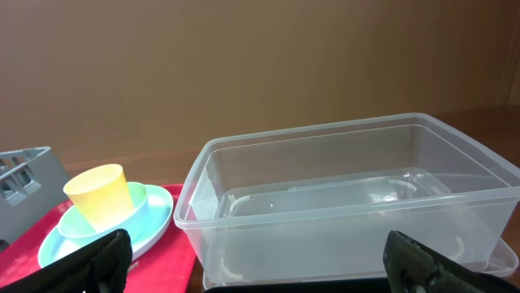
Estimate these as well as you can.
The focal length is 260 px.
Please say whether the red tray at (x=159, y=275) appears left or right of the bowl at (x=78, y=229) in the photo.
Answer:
Right.
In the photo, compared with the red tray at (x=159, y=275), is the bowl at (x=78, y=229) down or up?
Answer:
Up.
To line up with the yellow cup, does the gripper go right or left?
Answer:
Left.
